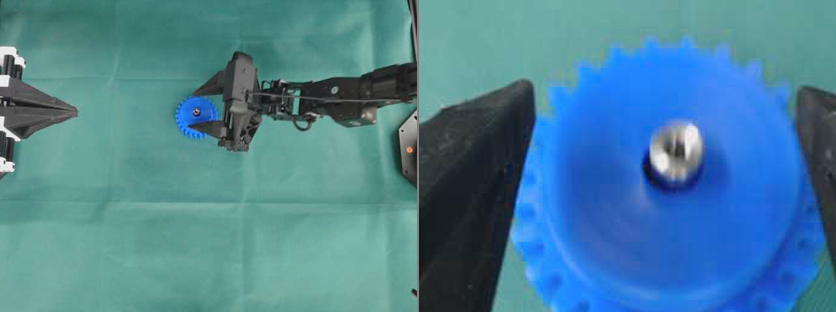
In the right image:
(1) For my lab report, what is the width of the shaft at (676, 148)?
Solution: 12 millimeters.
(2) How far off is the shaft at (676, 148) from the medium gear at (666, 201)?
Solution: 12 millimeters.
